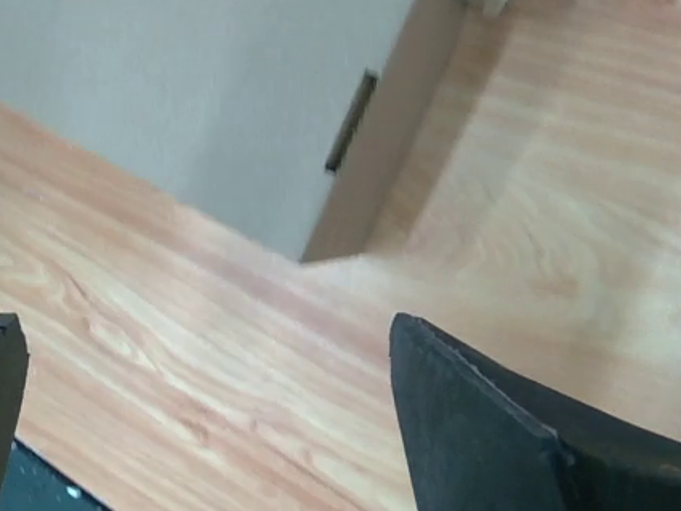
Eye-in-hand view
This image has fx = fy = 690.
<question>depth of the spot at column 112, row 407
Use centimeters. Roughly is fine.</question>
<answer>30 cm.</answer>
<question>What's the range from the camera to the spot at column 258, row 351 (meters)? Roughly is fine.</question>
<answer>0.27 m.</answer>
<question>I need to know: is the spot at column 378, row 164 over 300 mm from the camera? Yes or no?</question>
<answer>No.</answer>
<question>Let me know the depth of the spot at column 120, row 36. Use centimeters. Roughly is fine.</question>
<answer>22 cm.</answer>
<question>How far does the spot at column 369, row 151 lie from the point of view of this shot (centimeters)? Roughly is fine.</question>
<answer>22 cm.</answer>
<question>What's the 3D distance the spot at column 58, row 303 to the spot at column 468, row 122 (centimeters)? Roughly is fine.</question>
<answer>20 cm.</answer>
